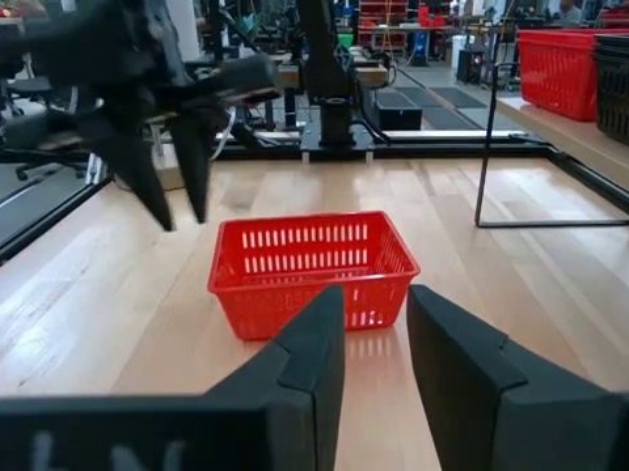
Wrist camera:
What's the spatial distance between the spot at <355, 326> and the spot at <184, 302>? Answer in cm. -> 15.7 centimetres.
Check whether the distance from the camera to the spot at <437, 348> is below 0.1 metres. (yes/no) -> Yes.
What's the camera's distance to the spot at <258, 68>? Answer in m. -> 0.274 metres.
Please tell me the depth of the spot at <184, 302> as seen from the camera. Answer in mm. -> 389 millimetres.
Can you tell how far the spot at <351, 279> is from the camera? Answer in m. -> 0.306 metres.
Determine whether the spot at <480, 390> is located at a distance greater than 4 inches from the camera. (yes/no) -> No.
